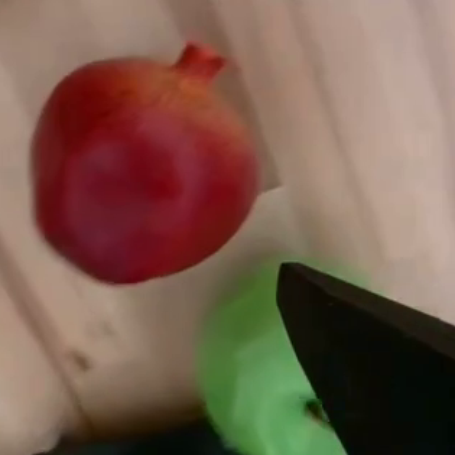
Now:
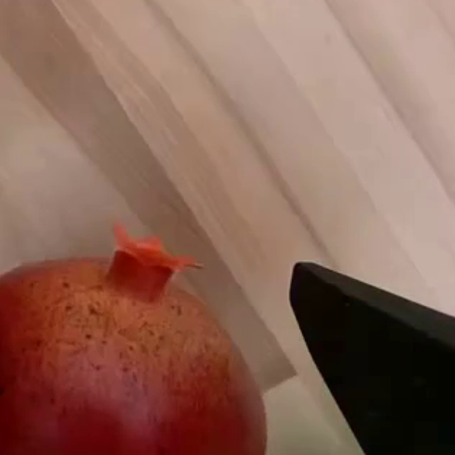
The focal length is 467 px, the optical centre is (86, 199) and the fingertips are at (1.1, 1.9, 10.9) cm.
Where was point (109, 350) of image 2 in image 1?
[176, 103]
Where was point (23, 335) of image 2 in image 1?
[120, 86]
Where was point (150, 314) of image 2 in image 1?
[202, 89]
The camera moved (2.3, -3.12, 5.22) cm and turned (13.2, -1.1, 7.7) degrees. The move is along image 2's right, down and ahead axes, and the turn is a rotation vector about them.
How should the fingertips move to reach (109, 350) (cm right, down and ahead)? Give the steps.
Same point in image 1: (176, 103)
Lens distortion: small
With the camera's turn undone = (176, 103) rotated by (-13.2, 1.1, -7.7) degrees = (177, 200)
Parallax in y = 200 - 350 = -150 px
Pixels from centre = 200 - 199 = 1 px
Depth = (focal length * move down - pixels from centre * move ahead) / parallax = (467 * (-3.12) - 1 * 5.22) / (-150) = (-1457.04 - 5.22) / (-150) = -1462.26 / (-150) = 9.7 cm
Right of the camera = (x - centre x) * depth / focal length = (109 - 86) * 9.7 / 467 = 0.5 cm
Down from the camera = (y - centre y) * depth / focal length = (350 - 199) * 9.7 / 467 = 3.1 cm
Offset = (right, down, depth) - fingertips = (0.5, 3.1, 9.7) - (1.1, 1.9, 10.9) = (-0.6, 1.2, -1.2) cm
Between the fingers? yes
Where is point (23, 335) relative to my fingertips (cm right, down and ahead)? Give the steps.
Same point in image 1: (120, 86)
Lens distortion: small
With the camera's turn undone = (120, 86) rotated by (-13.2, 1.1, -7.7) degrees = (120, 191)
Parallax in y = 191 - 335 = -144 px
Pixels from centre = 191 - 199 = -8 px
Depth = (focal length * move down - pixels from centre * move ahead) / parallax = (467 * (-3.12) - (-8) * 5.22) / (-144) = (-1457.04 - (-41.76)) / (-144) = -1415.28 / (-144) = 9.8 cm
Right of the camera = (x - centre x) * depth / focal length = (23 - 86) * 9.8 / 467 = -1.3 cm
Down from the camera = (y - centre y) * depth / focal length = (335 - 199) * 9.8 / 467 = 2.9 cm
Offset = (right, down, depth) - fingertips = (-1.3, 2.9, 9.8) - (1.1, 1.9, 10.9) = (-2.4, 1.0, -1.1) cm
Between the fingers? maybe
